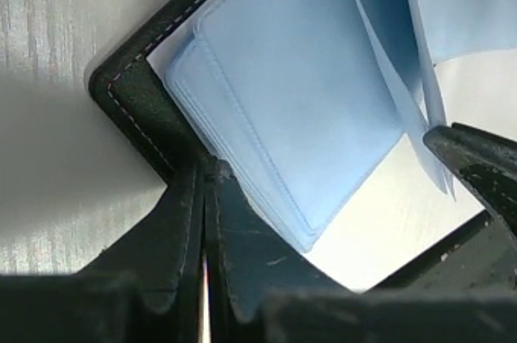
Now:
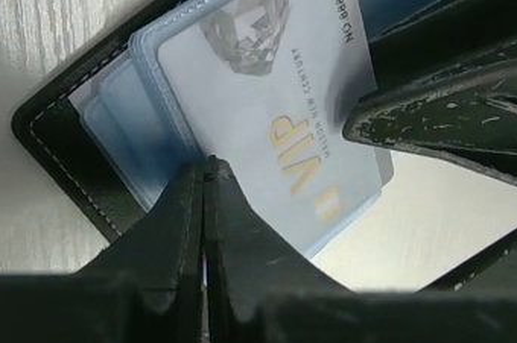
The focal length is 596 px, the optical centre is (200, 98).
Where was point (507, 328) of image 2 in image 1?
on the gripper
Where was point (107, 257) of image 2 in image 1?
on the gripper
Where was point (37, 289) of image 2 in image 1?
on the gripper
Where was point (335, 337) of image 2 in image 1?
on the gripper
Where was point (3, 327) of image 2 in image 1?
on the gripper
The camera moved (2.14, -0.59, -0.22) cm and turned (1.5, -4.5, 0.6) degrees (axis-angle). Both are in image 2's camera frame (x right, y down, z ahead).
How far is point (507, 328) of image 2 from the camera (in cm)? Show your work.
Same point in image 1: it moves with the camera, so can't triangulate
Estimated depth: about 3.2 cm
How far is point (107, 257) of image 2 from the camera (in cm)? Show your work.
Same point in image 1: it moves with the camera, so can't triangulate
Estimated depth: about 8.6 cm
